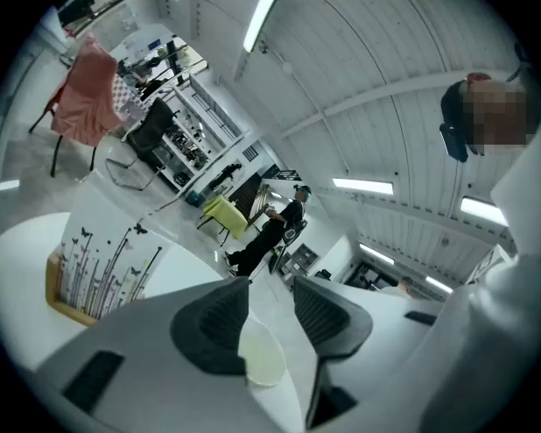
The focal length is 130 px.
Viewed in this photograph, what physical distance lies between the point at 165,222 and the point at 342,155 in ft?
9.821

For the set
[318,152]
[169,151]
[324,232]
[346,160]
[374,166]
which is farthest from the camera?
[324,232]

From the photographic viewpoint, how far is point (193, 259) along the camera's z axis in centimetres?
28.6

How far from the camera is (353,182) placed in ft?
6.426

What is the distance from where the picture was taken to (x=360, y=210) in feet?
9.808

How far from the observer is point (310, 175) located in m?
3.518

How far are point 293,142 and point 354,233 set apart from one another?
3.302m

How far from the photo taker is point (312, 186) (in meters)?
3.638

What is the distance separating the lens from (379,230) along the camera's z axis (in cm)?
284.4

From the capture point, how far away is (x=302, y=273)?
333.2 cm

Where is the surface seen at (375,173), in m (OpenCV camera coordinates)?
(1.832, -0.746, 1.863)

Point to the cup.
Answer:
(263,363)

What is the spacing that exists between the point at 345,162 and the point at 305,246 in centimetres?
270.8

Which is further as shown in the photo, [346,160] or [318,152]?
[318,152]

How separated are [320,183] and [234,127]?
8.665 feet

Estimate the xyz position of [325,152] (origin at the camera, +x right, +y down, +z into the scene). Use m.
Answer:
(1.164, -1.345, 2.487)

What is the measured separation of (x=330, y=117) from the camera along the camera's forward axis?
5.644 feet

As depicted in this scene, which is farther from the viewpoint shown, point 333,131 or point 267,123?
point 267,123
